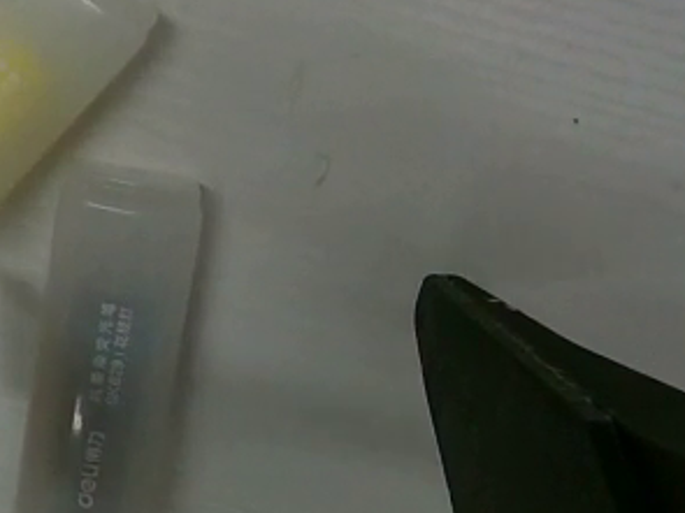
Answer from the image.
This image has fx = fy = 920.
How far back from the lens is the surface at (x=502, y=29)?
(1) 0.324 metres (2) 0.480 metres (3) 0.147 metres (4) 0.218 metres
(3) 0.147 metres
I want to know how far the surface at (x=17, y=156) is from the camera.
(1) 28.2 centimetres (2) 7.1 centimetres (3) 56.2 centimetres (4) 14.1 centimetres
(4) 14.1 centimetres
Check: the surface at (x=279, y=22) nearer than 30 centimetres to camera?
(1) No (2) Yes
(2) Yes
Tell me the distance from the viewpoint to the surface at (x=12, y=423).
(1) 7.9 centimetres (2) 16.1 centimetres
(2) 16.1 centimetres
